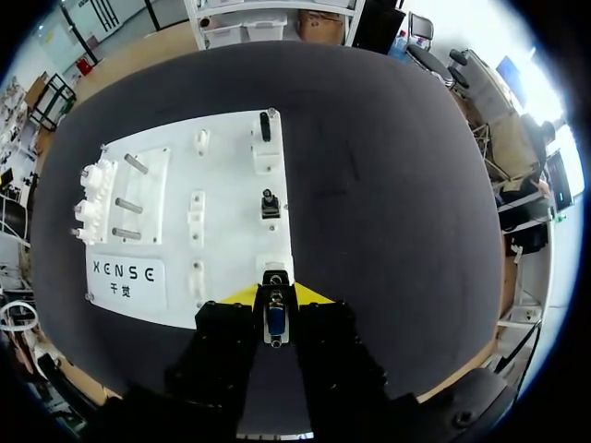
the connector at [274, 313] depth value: 8.8 centimetres
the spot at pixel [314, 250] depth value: 19.6 centimetres
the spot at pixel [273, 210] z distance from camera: 17.5 centimetres
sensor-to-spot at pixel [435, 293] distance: 19.0 centimetres
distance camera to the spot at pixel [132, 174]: 19.2 centimetres
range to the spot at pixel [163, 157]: 19.7 centimetres
